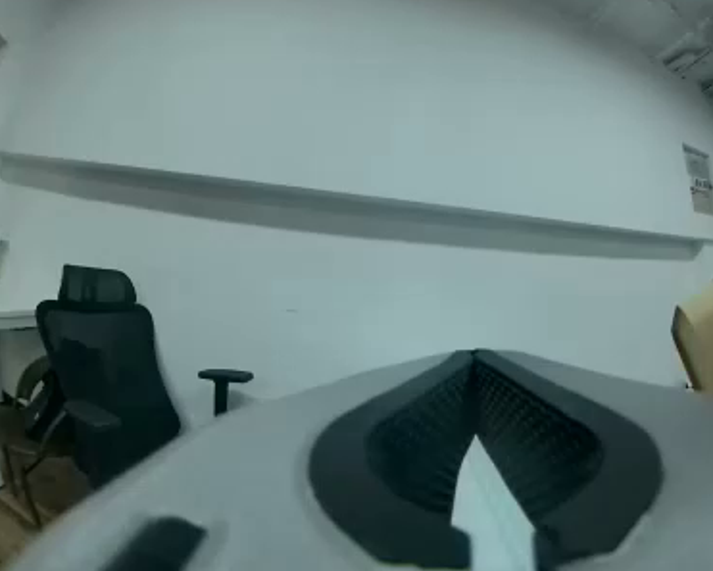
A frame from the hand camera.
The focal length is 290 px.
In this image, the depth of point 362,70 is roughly 116.3 cm.
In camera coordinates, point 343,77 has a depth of 117.0 cm.
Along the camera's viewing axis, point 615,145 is 112.0 cm out.
